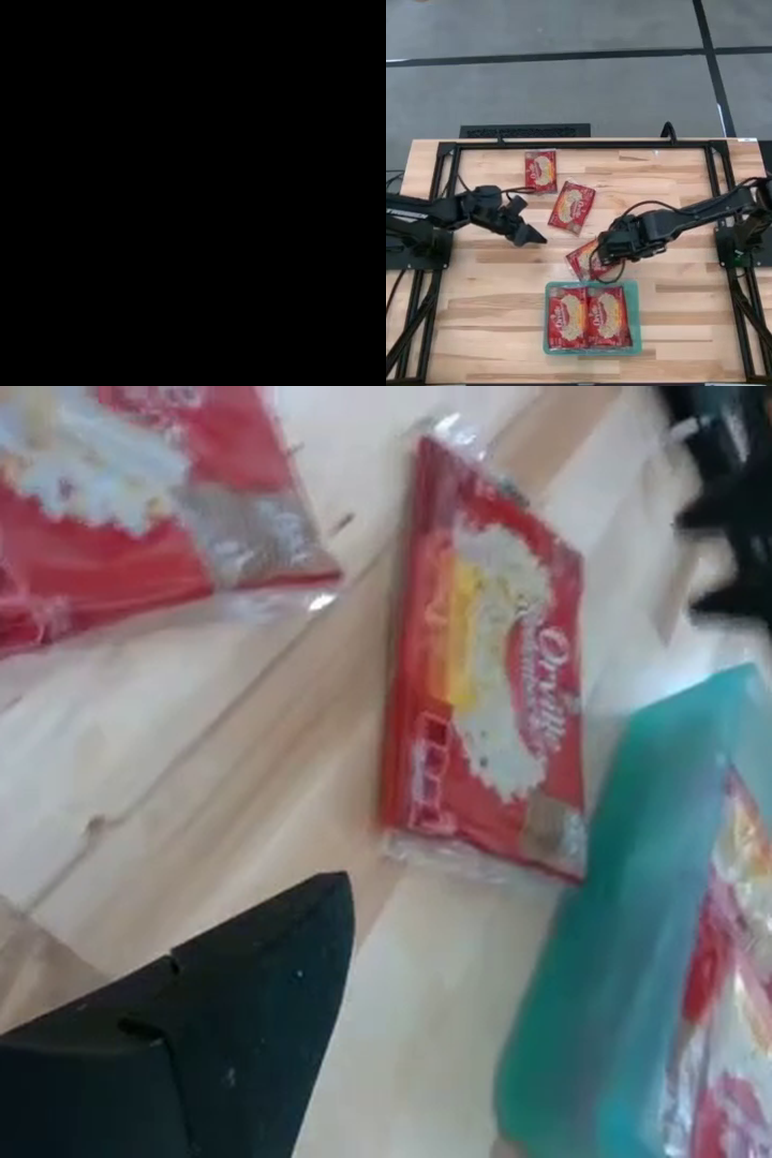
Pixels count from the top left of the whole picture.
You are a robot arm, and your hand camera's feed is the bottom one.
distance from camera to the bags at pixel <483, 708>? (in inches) ~10.2 in
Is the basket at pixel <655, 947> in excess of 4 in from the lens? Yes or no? yes
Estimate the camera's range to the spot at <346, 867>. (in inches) ~8.7 in
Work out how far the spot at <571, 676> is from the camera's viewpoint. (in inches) ~12.0 in
